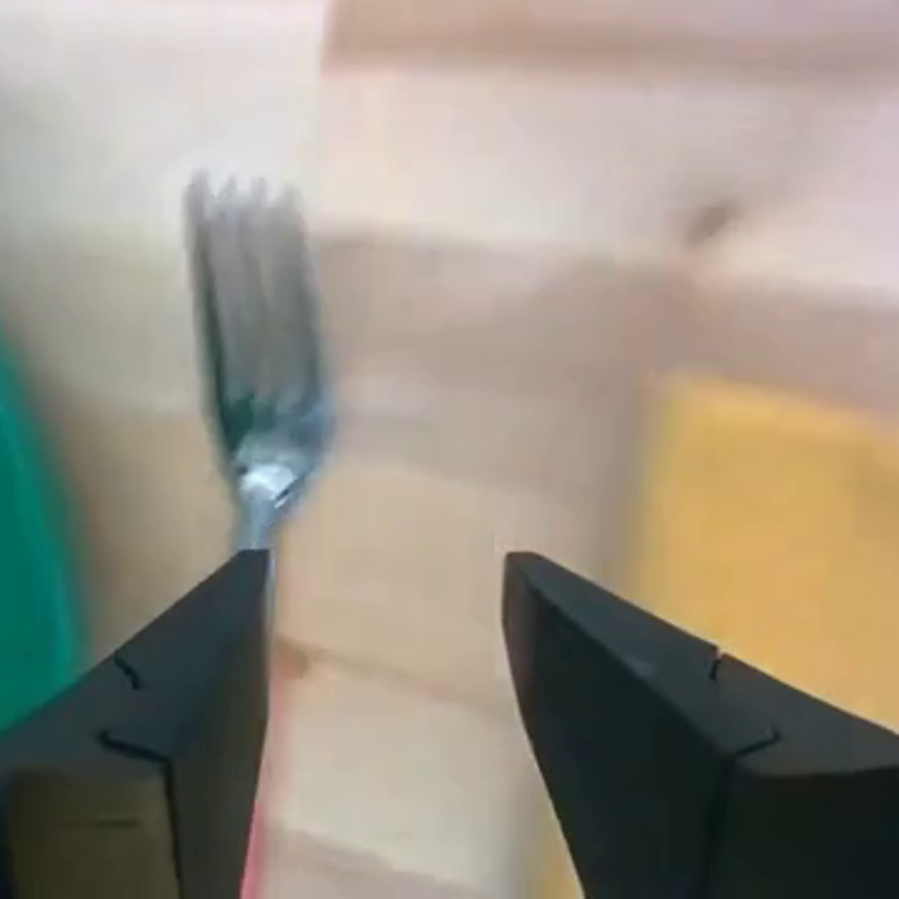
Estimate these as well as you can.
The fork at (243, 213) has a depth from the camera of 165mm.
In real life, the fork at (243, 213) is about 70mm long.
